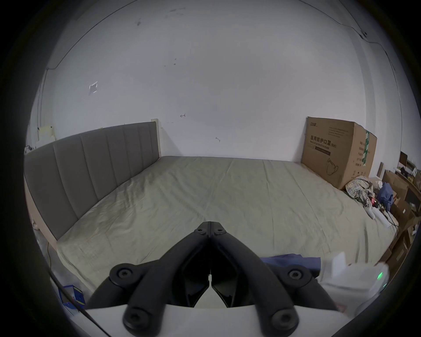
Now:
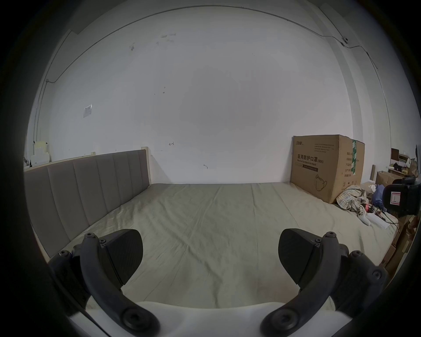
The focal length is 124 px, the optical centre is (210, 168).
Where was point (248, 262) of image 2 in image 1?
[265, 237]
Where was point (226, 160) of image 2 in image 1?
[239, 134]
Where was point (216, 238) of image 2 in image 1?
[231, 211]
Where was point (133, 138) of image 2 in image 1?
[142, 110]
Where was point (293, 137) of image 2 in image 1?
[307, 117]
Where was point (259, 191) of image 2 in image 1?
[271, 167]
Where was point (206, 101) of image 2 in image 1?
[221, 73]
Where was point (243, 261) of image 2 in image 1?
[259, 235]
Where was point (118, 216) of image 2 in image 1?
[129, 189]
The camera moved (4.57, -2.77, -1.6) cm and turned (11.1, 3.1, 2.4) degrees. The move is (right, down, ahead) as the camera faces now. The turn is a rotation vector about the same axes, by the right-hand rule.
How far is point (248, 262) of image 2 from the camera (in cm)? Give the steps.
Same point in image 1: (265, 237)
Lens distortion: too large to triangulate
Depth ≈ 31.4 cm
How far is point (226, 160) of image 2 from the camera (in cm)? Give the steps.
Same point in image 1: (239, 134)
Lens distortion: small
Without the rotation = (239, 134) rotated by (-11.1, -3.1, -2.4) degrees = (230, 158)
Disparity in x = 230 - 226 = 4 px, too small to triangulate
Depth ≈ 115.5 cm
